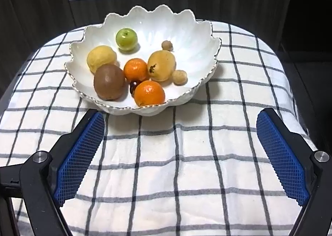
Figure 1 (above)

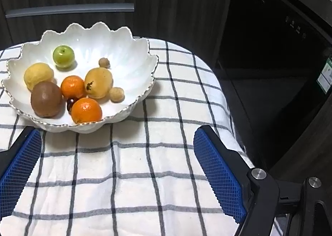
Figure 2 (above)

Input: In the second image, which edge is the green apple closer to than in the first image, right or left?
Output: Left.
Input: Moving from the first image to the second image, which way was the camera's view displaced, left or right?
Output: Right.
